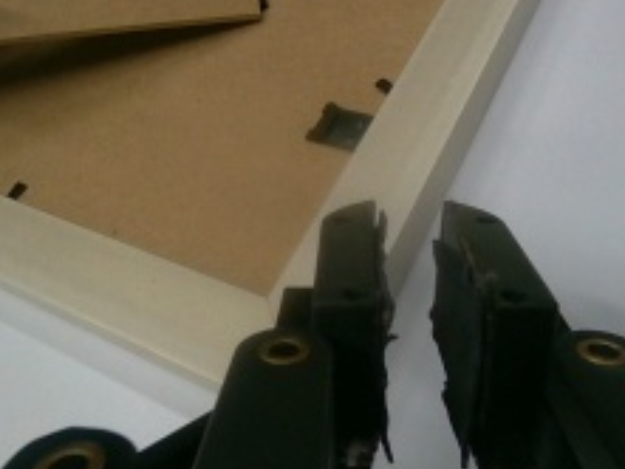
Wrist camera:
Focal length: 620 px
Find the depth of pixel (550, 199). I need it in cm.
around 16.3 centimeters
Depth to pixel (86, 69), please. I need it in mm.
around 231 millimeters
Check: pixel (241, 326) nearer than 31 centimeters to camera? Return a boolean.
true
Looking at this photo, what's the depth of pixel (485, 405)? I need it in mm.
around 76 millimeters
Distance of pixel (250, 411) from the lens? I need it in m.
around 0.063 meters
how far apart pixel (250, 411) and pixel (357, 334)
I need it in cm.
around 1.8 centimeters
